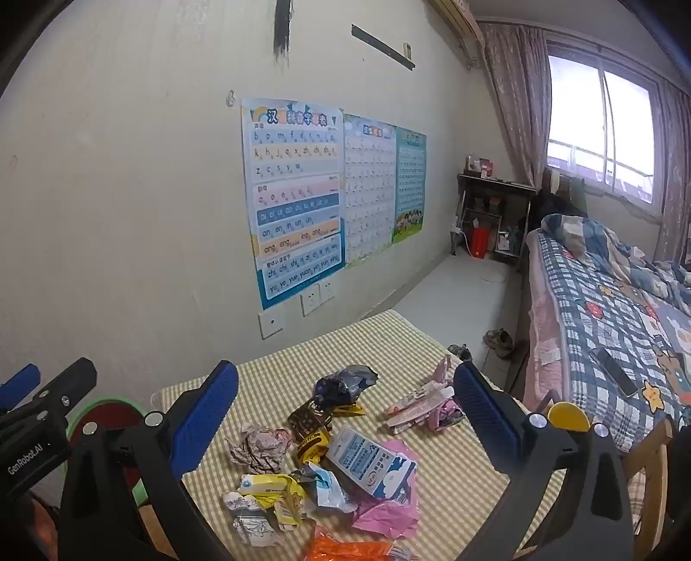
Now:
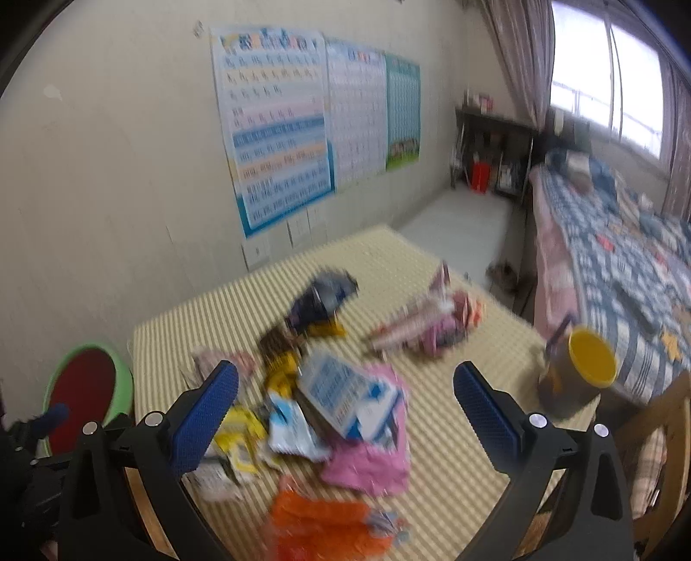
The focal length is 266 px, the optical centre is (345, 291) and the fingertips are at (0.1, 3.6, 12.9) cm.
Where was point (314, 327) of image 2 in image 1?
[339, 409]
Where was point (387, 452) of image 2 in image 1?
[402, 504]
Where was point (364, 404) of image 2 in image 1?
[388, 473]
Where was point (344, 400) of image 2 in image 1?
[372, 469]
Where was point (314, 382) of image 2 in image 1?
[343, 453]
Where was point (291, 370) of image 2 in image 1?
[322, 443]
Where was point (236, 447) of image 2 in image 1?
[279, 505]
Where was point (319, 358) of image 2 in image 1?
[347, 436]
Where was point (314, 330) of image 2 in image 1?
[338, 412]
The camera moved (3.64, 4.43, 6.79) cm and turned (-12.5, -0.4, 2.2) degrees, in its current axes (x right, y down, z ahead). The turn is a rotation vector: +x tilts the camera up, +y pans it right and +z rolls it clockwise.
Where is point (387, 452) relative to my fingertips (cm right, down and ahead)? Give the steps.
Same point in image 1: (402, 504)
Lens distortion: too large to triangulate
Depth ~ 18.7 cm
Right of the camera ~ 3.4 cm
Down from the camera ~ 13.1 cm
From the fingertips = (right, down, depth) - fingertips = (3.4, 13.1, 18.7) - (0.1, 3.6, 12.9) = (3.3, 9.5, 5.8) cm
Is that point where the fingertips would close? no
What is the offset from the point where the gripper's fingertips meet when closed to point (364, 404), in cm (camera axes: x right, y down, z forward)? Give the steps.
Same point in image 1: (388, 473)
Lens distortion: too large to triangulate
Depth ~ 18.6 cm
Right of the camera ~ 1.4 cm
Down from the camera ~ 8.4 cm
From the fingertips = (right, down, depth) - fingertips = (1.4, 8.4, 18.6) - (0.1, 3.6, 12.9) = (1.3, 4.8, 5.7) cm
Is that point where the fingertips would close? no
